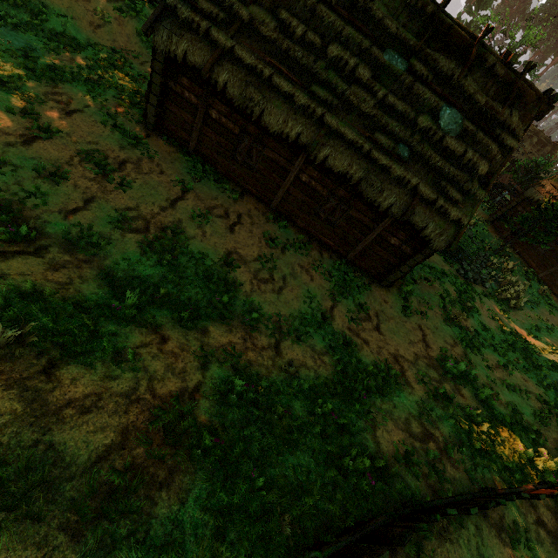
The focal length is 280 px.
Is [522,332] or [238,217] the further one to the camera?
[522,332]

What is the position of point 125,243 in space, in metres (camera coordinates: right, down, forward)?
(-4.29, -0.99, 7.82)

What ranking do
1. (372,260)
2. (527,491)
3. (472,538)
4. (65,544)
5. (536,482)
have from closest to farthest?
(65,544)
(472,538)
(527,491)
(536,482)
(372,260)

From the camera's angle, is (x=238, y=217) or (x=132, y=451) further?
(x=238, y=217)

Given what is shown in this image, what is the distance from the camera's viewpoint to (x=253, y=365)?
6.79 metres

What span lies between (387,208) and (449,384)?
6.50 meters

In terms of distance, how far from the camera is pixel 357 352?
912 cm

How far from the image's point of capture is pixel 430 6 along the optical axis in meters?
9.22

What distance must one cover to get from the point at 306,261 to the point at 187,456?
26.6ft

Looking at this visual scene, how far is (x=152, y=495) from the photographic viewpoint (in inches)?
135

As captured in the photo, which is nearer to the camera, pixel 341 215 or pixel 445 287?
pixel 341 215

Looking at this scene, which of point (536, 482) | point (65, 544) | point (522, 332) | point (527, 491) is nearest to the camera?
point (65, 544)

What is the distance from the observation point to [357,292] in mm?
11453

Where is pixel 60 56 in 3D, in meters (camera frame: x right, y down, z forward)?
(-8.71, -8.88, 11.12)

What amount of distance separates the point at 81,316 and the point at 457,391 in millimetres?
10844

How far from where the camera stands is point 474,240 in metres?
22.3

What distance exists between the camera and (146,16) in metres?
14.1

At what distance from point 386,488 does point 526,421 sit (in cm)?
772

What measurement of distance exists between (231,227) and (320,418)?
6901mm

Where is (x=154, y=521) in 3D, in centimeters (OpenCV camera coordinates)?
(-146, 286, 329)

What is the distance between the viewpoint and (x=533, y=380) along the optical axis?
12375 mm

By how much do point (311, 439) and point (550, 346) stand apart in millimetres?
17344

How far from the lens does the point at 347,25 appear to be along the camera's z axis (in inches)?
357
